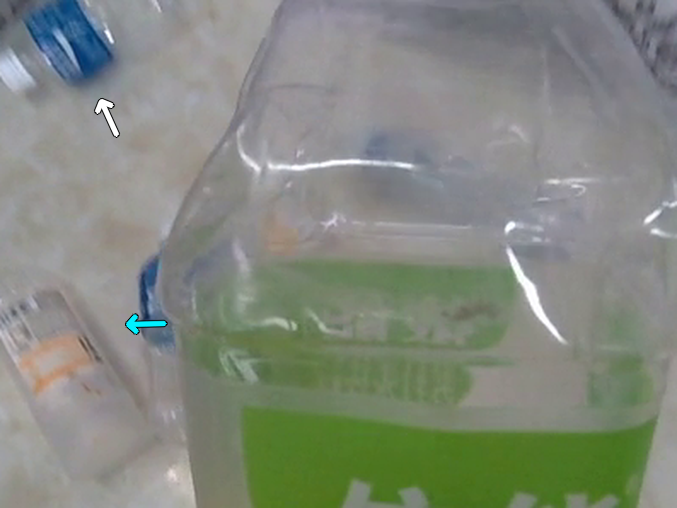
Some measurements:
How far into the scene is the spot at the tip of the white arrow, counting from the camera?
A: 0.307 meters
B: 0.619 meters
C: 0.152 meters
B
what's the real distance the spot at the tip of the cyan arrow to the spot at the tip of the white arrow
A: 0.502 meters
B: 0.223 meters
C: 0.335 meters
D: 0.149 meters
B
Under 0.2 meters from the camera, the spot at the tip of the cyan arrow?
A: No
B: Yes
A
